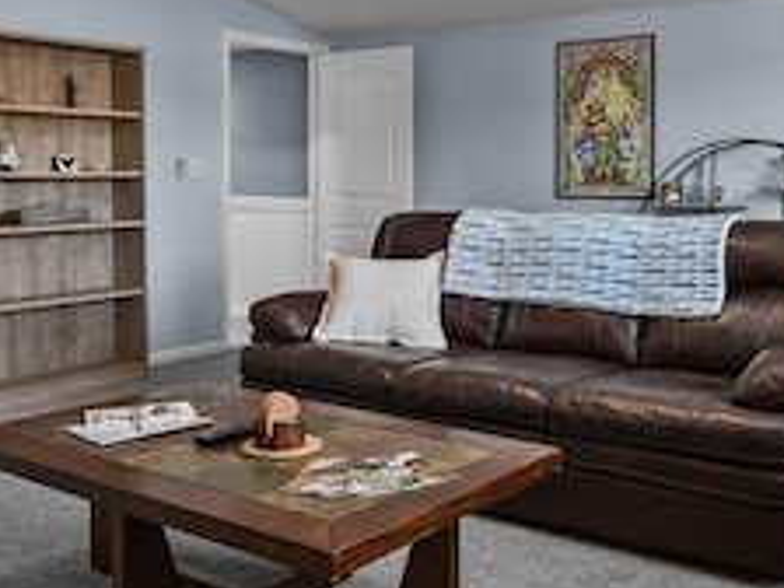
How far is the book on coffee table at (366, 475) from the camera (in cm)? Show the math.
Edge pixels: (288, 490), (442, 476)
Real size ≈ 32.8 cm
Apparent size = sqrt((442 - 288)^2 + (490 - 476)^2) = 155 px
Focal length ≈ 1000 px
Depth = focal length * real size / apparent size = 1000 * 32.8 / 155 = 211.6 cm
